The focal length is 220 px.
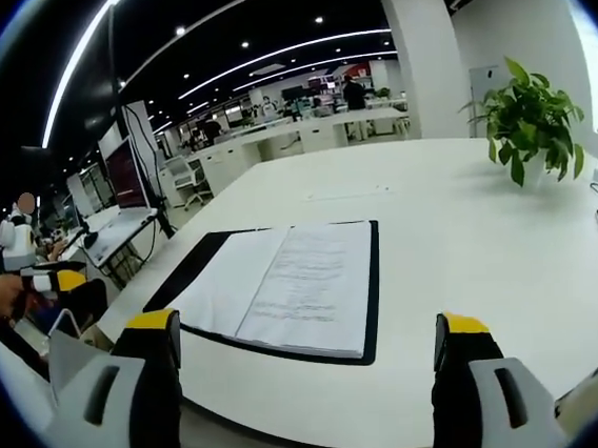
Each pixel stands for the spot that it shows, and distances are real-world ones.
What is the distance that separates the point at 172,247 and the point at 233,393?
0.55 meters

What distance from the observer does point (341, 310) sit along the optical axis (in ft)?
0.95

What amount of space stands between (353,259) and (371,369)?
0.655 ft

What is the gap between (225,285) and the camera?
407mm

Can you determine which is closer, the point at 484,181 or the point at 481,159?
the point at 484,181

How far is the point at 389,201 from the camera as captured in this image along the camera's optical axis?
1.729ft

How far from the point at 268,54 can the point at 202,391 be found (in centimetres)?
568.8

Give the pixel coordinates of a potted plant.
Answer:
(532, 121)

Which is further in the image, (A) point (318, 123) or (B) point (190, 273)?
(A) point (318, 123)

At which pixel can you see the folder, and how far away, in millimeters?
(296, 284), 359 millimeters

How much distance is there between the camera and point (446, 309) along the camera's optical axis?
0.786 ft

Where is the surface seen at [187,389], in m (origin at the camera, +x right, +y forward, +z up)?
(-0.162, 0.225, -0.241)

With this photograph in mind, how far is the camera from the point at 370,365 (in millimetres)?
217

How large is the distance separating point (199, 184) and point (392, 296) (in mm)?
3518

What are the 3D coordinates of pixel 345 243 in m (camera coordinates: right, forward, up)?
(0.090, 0.420, -0.038)

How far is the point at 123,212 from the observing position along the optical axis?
68.1cm

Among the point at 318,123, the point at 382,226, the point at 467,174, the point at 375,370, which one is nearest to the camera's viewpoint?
the point at 375,370

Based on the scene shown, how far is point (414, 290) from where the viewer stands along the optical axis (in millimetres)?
289

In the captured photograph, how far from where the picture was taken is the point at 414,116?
2364 mm
